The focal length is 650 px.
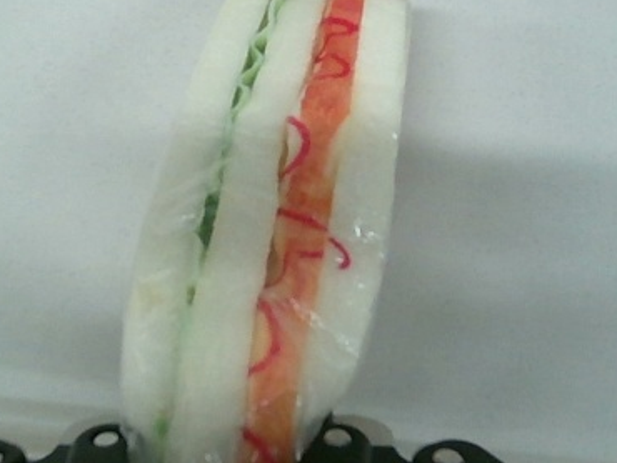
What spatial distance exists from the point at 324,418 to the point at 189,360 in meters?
0.03

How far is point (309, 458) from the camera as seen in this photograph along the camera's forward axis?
0.12m

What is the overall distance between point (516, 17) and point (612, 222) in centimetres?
8.3

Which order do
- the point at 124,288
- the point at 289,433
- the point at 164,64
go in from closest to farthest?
the point at 289,433 < the point at 164,64 < the point at 124,288

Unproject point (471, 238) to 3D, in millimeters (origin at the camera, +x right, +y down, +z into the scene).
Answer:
(59, 2, 238)

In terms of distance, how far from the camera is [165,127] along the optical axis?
0.22 meters

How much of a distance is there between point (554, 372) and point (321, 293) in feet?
0.55

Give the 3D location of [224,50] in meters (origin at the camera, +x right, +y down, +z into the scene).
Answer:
(-0.020, -0.042, 0.147)

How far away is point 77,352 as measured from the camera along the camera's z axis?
0.25 meters

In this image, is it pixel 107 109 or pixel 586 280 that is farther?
pixel 586 280

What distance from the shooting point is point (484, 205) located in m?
0.23

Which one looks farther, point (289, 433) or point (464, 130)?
point (464, 130)

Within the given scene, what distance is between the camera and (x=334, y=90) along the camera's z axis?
0.14 meters

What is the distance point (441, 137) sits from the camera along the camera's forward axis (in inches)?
8.87

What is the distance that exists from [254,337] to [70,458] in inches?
1.48

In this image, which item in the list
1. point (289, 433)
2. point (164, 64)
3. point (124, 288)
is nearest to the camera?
point (289, 433)

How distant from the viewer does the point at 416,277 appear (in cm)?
24.3

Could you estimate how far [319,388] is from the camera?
0.12 metres

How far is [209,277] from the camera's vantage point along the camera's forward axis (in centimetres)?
12.4

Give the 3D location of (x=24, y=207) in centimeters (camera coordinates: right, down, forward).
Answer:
(-10.4, -0.9, 23.2)

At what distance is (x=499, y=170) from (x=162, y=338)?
0.15m

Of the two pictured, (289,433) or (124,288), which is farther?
(124,288)

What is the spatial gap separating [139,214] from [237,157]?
0.11 m
